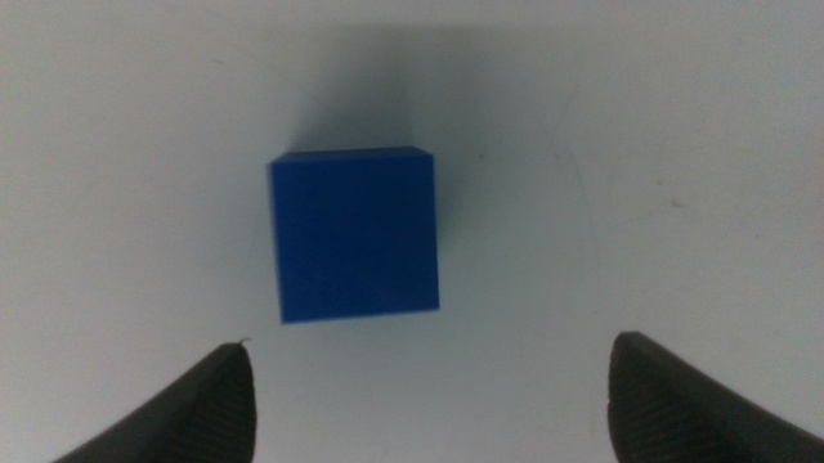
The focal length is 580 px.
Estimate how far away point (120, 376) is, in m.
0.228
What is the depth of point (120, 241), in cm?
21.8
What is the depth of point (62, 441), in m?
0.230
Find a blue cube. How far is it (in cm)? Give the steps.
Location: (354, 234)
Opposite edges: (275, 239), (435, 227)
Apparent size = sqrt((435 - 275)^2 + (239 - 227)^2) = 160 px
Real size: about 4.9 cm
Depth = focal length * real size / apparent size = 580 * 4.9 / 160 = 17.8 cm
